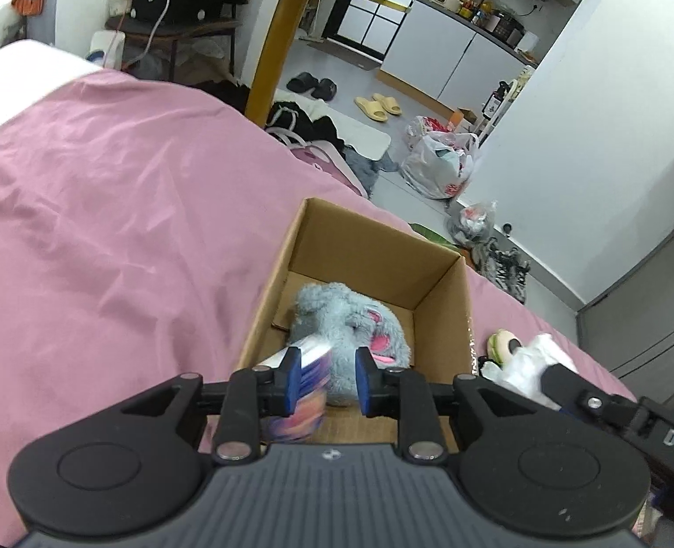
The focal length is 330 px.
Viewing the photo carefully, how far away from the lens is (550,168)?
3.466ft

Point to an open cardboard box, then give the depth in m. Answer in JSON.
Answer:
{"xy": [442, 290], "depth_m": 0.290}

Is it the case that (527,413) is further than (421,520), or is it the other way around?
(527,413)

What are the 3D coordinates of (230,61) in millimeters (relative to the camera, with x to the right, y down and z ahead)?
(-450, -914, 1131)

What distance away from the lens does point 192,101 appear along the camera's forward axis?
39.9 centimetres

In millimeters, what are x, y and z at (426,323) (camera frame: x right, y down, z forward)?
(85, 47, 299)

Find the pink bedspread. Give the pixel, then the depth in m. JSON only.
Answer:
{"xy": [114, 211], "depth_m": 0.276}

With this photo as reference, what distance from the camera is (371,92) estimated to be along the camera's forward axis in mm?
1870

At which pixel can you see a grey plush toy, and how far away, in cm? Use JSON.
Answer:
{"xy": [347, 322], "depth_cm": 23.0}

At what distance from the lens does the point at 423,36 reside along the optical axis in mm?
1733

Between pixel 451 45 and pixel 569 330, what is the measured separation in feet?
6.16

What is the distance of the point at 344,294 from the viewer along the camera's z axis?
0.789ft

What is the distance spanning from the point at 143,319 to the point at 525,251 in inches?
57.57

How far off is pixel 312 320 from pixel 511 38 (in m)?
2.53

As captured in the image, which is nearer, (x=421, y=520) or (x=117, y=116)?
(x=421, y=520)

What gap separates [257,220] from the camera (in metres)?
0.34

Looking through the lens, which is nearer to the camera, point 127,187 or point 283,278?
point 283,278

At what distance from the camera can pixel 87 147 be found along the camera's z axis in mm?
305

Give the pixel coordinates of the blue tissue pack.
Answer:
(301,399)

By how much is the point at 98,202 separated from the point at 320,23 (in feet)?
9.41

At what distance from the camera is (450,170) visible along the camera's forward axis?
117.7 centimetres
